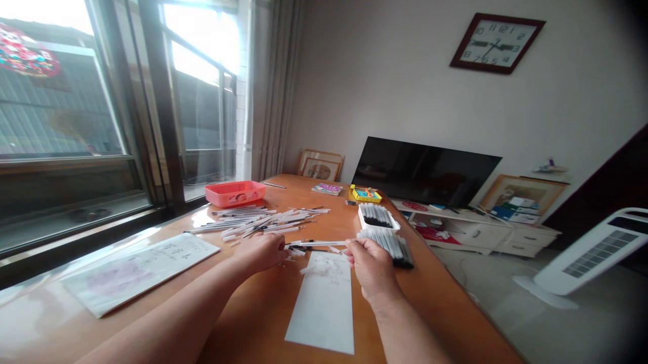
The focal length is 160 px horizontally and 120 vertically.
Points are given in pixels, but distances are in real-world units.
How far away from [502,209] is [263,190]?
9.370 ft

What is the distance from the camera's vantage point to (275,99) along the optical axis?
108.8 cm

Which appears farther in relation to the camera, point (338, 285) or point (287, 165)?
point (287, 165)

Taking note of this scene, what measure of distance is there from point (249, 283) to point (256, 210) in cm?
33.2

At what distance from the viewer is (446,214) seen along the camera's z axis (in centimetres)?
169.7

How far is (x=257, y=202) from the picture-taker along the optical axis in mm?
692

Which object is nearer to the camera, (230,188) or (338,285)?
(338,285)

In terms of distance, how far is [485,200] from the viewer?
200.3 centimetres

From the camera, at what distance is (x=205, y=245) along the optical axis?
1.309 feet

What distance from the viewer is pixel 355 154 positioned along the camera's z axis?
1658 millimetres

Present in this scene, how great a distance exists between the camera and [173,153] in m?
0.782

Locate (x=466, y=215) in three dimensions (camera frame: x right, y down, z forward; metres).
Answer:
(1.508, 0.405, 1.733)

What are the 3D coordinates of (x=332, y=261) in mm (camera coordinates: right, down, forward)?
(17, 248, 403)

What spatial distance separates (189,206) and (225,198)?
2.044ft

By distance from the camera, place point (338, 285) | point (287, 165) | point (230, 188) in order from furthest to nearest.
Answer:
point (287, 165)
point (230, 188)
point (338, 285)

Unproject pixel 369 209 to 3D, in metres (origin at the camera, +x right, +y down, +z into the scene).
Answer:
(0.182, 0.126, 0.664)

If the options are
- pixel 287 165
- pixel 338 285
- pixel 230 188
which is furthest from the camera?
pixel 287 165

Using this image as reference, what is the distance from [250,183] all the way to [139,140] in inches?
22.14

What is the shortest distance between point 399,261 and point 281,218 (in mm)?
394

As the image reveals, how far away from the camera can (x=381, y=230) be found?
52.9cm

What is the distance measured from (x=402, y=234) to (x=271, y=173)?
1184 mm

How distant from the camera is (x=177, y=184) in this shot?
2.875 ft
